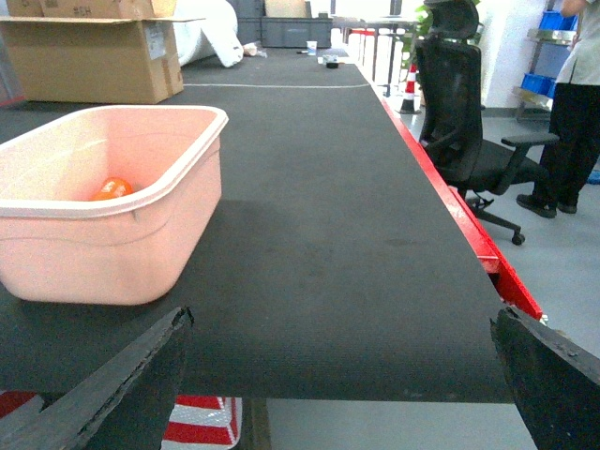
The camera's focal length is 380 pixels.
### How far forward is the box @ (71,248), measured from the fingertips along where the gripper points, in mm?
Approx. 213 mm.

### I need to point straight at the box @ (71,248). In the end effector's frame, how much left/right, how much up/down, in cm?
Left by 23.1 cm; down by 11.8 cm.

